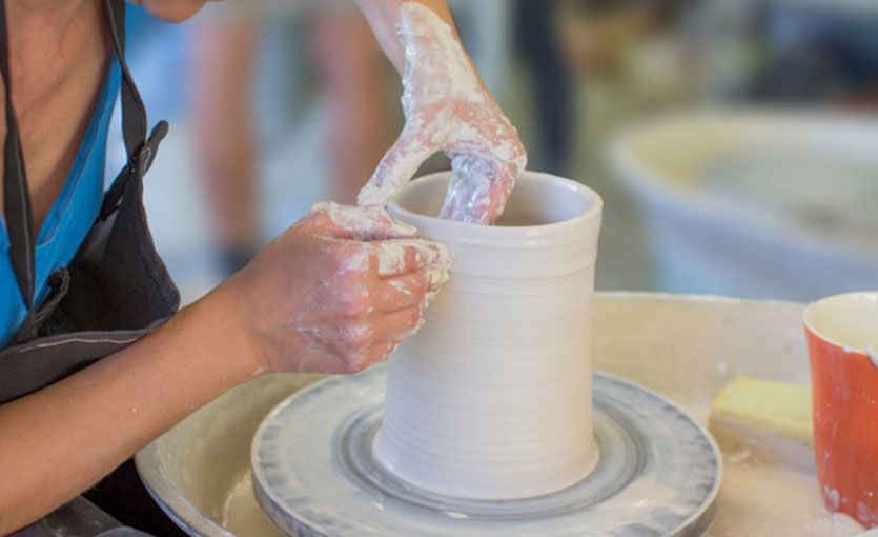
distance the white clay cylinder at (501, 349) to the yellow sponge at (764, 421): 0.219 metres
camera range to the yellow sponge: 1.115 metres
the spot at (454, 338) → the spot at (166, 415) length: 0.172 metres
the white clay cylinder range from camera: 0.997 metres
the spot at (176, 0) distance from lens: 1.140 metres
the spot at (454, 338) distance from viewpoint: 1.002 metres
